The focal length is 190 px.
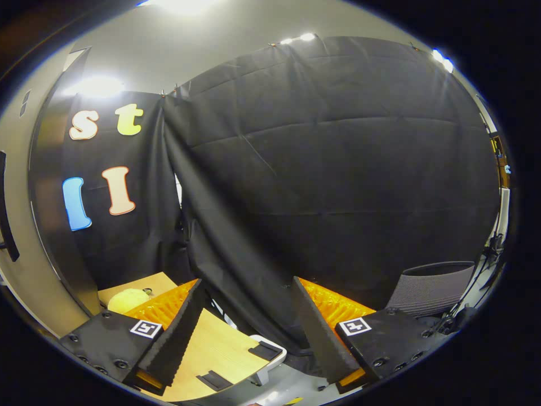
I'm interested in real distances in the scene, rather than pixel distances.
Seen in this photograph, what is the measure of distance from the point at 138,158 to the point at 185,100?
505mm

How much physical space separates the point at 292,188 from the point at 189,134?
0.664 m

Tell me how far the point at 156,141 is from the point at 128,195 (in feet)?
1.469

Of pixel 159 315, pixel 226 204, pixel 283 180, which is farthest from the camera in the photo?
pixel 226 204

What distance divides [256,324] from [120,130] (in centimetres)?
151.9

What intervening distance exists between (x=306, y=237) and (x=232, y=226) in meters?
0.340

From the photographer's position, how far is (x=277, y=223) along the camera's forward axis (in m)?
0.696

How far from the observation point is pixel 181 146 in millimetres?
907

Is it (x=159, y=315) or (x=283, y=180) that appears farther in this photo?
(x=283, y=180)

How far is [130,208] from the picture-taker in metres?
0.795

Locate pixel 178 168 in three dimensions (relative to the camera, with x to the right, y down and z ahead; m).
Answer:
(-0.519, -0.226, 0.915)

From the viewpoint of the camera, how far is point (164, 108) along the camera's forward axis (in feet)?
3.126

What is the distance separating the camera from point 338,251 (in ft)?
2.006

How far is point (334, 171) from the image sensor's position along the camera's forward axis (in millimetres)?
568

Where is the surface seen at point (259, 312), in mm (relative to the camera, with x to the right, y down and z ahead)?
(-39, 667, 806)

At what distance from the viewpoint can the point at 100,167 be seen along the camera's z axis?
0.622 m

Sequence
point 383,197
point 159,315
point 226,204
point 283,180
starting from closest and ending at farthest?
point 159,315 < point 383,197 < point 283,180 < point 226,204

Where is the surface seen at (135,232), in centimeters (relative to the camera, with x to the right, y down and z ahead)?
(-76.6, 19.1, 81.0)

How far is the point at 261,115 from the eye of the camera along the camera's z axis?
64.3cm

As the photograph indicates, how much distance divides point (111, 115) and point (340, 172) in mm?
1273

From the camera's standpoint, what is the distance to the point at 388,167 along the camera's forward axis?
1.590 ft

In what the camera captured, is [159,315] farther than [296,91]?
No

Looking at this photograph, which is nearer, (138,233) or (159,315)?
(159,315)
